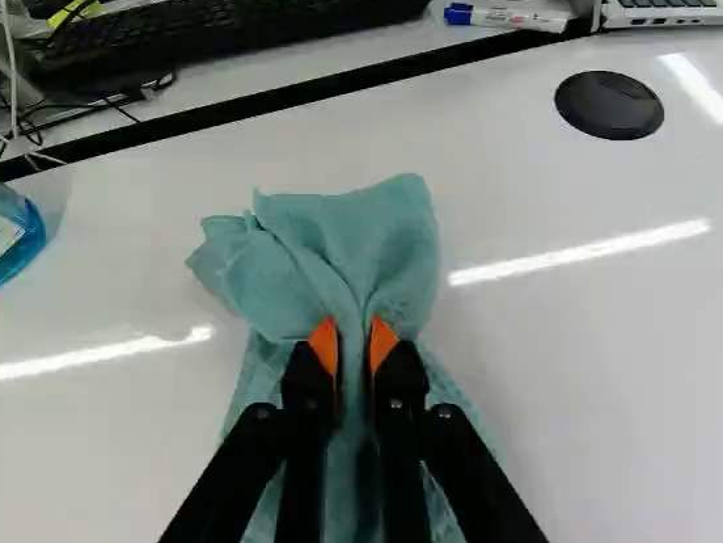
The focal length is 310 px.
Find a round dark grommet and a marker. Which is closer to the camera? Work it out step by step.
Round dark grommet: at (608, 104), depth ≈ 27.3 cm
Marker: at (457, 12), depth ≈ 32.2 cm
Compare the depths: 27.3 < 32.2
Closer: round dark grommet
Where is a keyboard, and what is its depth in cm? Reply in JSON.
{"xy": [160, 37], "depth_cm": 32.6}
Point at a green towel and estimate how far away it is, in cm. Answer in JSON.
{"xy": [352, 257], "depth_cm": 16.9}
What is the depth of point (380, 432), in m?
0.12
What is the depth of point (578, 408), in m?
0.18
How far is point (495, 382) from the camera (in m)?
0.19
